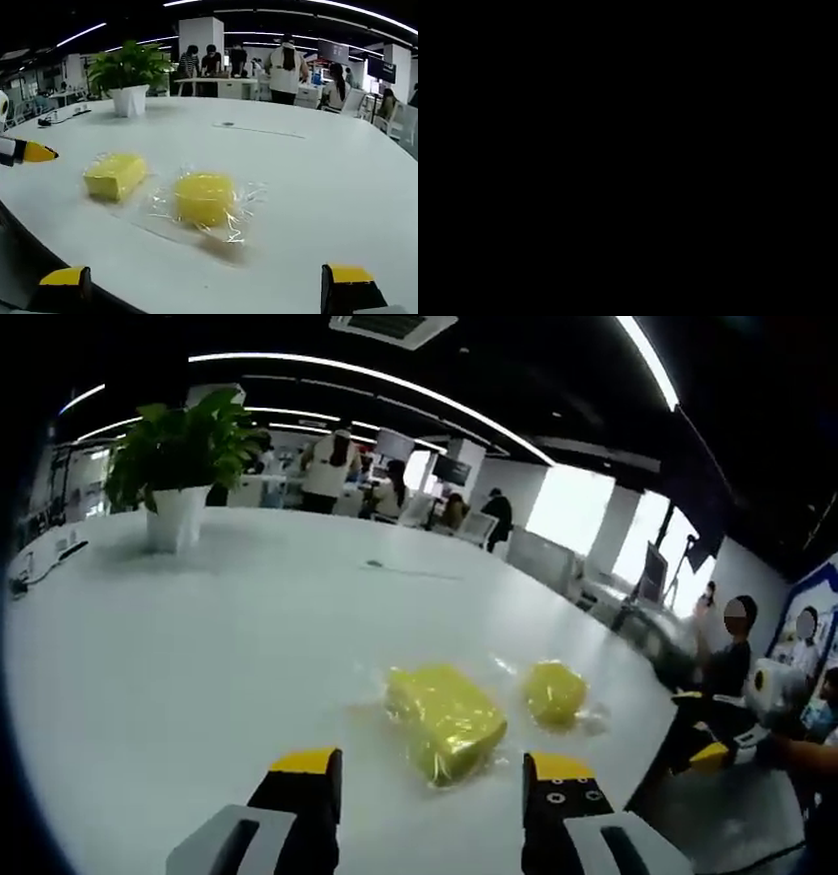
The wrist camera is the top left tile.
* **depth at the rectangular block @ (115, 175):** 29.4 centimetres
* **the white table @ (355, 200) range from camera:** 29.3 centimetres
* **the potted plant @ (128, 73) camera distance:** 71.5 centimetres
